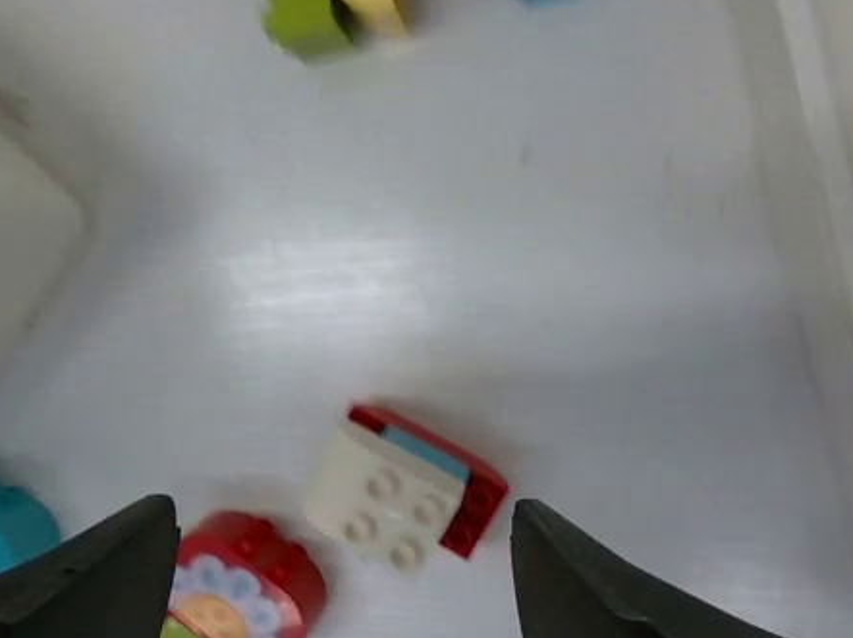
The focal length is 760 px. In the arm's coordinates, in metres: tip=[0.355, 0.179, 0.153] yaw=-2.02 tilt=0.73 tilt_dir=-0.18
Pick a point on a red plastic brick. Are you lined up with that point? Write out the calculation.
Red plastic brick: at (489, 486)
Where the gripper would land if lowered straight down: (444, 407)
Error right in the image ≈ 0.018 m
Error up in the image ≈ -0.024 m
Image right, in the arm's axes = (cos(yaw), sin(yaw)) = (cos(-2.02), sin(-2.02)) = (-0.434, -0.901)
Image up, in the arm's axes = (-sin(yaw), cos(yaw)) = (0.901, -0.434)
Move = error right * image right + error up * image up = 0.018 * (-0.434, -0.901) + (-0.024) * (0.901, -0.434) = (-0.029, -0.006) m
Target = tip + move = (0.355, 0.179) + (-0.029, -0.006) = (0.326, 0.173) m
Distance to move = sqrt((-0.029)^2 + (-0.006)^2) = 0.030 m
Lined up (within 0.02 m)? 0.030 >= 0.02, so no
